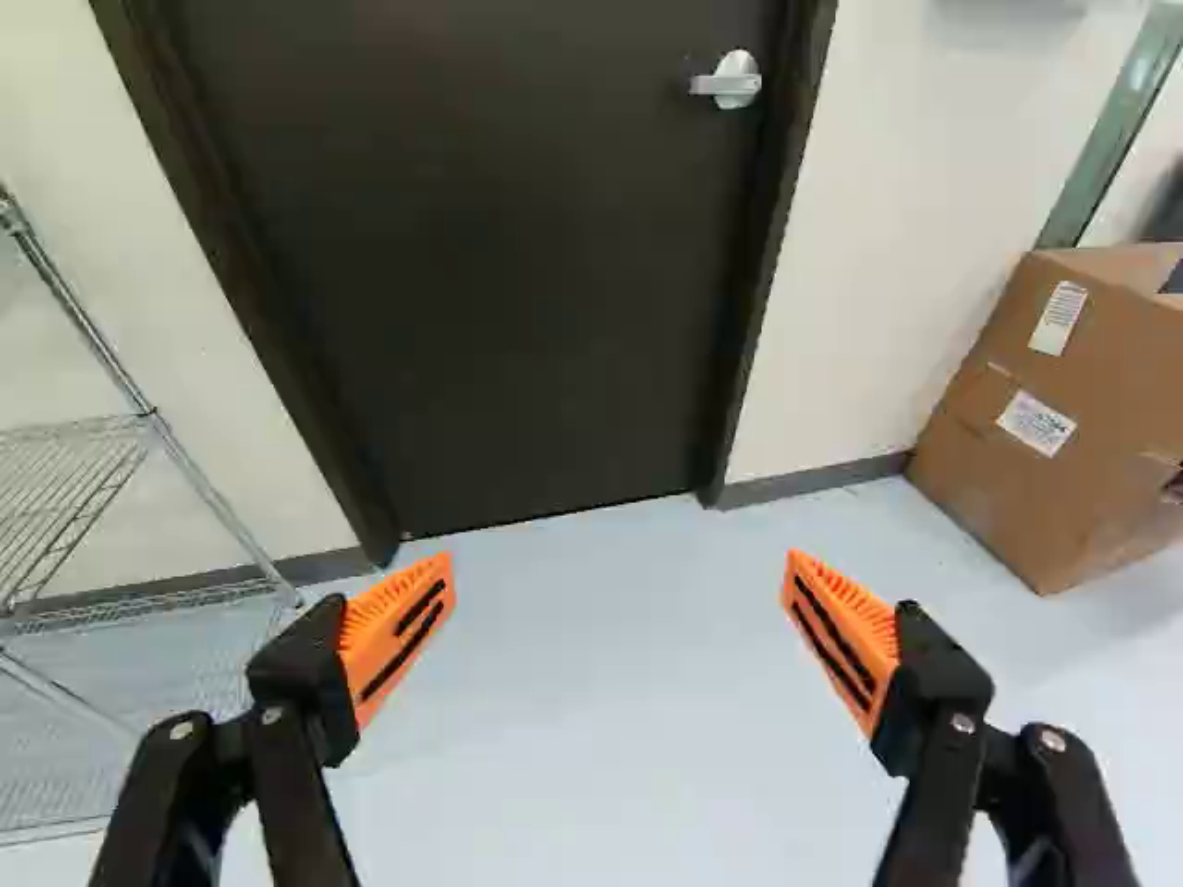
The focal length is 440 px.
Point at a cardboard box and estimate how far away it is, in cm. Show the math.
Pixel: (1010, 492)
Opposite edges: (1044, 250), (1044, 594)
Span in pixels = 594 − 250 = 344 px
Actual span ≈ 83.4 cm
Depth = focal length × actual span ÷ span in pixels = 440 × 83.4 ÷ 344 = 106.7 cm
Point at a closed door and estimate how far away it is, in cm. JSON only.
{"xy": [481, 278], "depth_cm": 86.1}
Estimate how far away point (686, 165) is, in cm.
81.2
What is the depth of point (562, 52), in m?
0.675
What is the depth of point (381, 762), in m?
0.813
